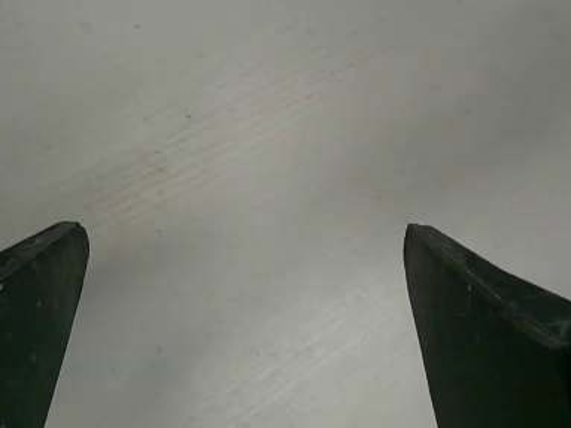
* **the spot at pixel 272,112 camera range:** 31.7 centimetres
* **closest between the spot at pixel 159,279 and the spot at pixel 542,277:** the spot at pixel 159,279
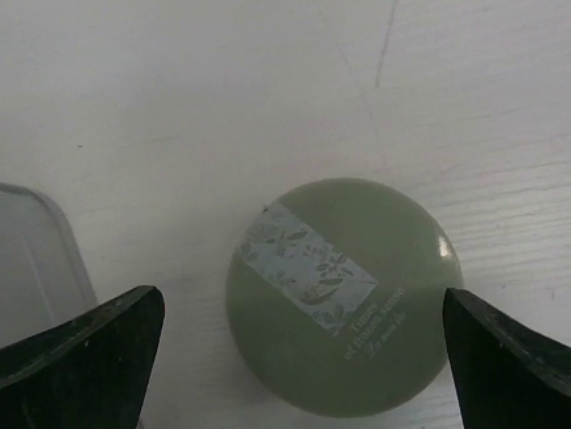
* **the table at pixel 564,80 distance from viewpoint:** 17.7 centimetres
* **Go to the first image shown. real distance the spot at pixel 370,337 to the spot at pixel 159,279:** 11.7 centimetres
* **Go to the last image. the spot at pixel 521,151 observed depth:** 17.8 centimetres
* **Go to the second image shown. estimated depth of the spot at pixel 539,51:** 17.9 centimetres
